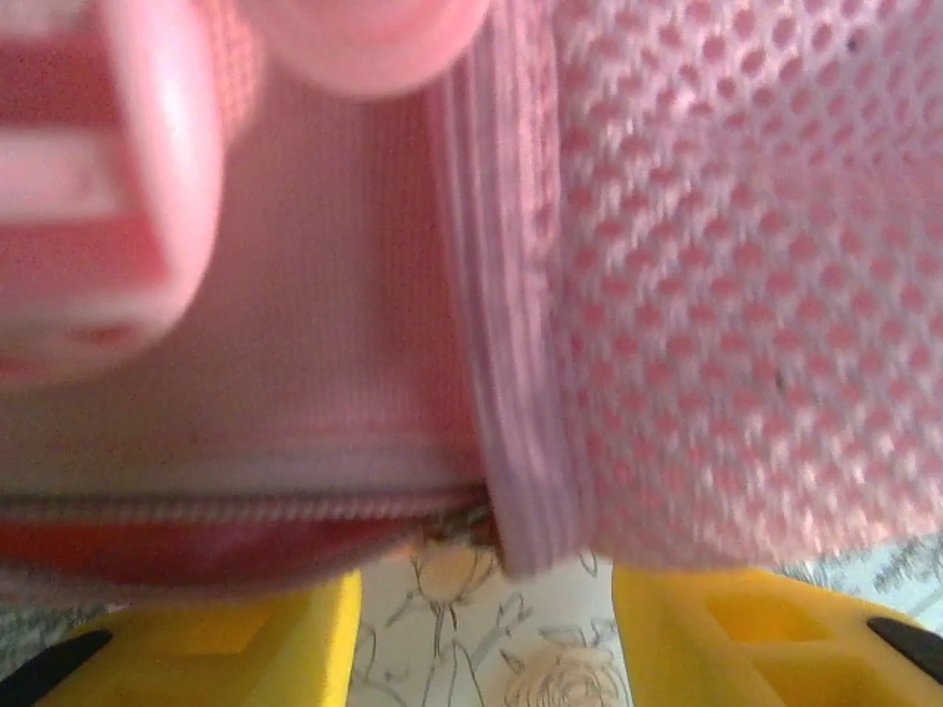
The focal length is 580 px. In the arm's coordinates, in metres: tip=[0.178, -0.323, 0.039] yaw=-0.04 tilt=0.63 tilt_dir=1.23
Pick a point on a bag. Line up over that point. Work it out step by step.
Bag: pixel (607, 301)
Going straight down, the gripper lands at: (462, 539)
Offset right in the picture: about 0.001 m
Offset up in the picture: about 0.032 m
Picture right, in the arm's axes = (cos(yaw), sin(yaw)) = (cos(-0.04), sin(-0.04)) = (0.999, -0.040)
Picture up, in the arm's axes = (-sin(yaw), cos(yaw)) = (0.040, 0.999)
Move = offset right * picture right + offset up * picture up = 0.001 * (0.999, -0.040) + 0.032 * (0.040, 0.999) = (0.002, 0.032) m
Goal = tip + move = (0.178, -0.323) + (0.002, 0.032) = (0.180, -0.291) m
Distance to move = sqrt(0.002^2 + 0.032^2) = 0.032 m
Lined up to begin with (within 0.02 m)? 0.032 >= 0.02, so no
